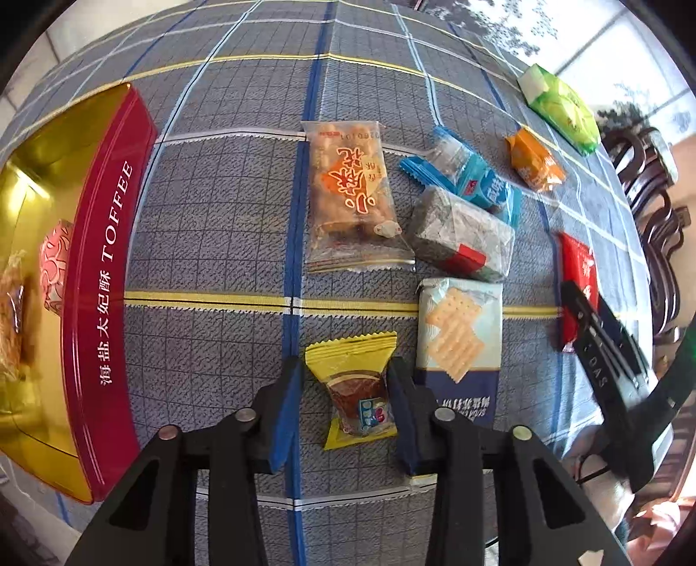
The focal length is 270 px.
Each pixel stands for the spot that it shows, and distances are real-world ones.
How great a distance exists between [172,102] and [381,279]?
0.21 m

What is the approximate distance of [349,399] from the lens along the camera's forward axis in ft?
0.37

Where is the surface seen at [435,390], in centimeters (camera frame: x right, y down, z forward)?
(4.4, 4.7, 12.3)

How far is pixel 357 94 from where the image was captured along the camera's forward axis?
16.6 centimetres

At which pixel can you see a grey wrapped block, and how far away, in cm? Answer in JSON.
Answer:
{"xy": [463, 235], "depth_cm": 12.9}

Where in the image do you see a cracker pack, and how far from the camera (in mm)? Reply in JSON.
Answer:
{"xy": [459, 344], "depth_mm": 130}

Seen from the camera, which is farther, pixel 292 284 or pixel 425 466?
pixel 292 284

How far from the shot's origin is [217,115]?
141mm

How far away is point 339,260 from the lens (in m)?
0.13

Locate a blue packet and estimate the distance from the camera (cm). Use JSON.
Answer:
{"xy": [468, 174], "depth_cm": 15.2}

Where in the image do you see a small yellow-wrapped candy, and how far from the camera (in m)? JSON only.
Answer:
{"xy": [355, 392], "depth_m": 0.113}

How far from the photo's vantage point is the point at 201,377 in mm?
116

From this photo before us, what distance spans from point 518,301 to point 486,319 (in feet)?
0.17

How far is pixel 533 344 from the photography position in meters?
0.16

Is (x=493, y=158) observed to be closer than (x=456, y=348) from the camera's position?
No

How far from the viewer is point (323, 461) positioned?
0.396 ft

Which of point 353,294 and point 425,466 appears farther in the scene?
point 353,294

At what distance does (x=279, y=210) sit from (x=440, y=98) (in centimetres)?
18.8

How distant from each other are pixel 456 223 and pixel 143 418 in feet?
0.66

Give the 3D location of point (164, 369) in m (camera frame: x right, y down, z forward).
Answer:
(-0.094, 0.038, 0.112)

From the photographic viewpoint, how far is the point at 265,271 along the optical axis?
0.13 metres

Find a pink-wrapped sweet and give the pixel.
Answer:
[55, 266]
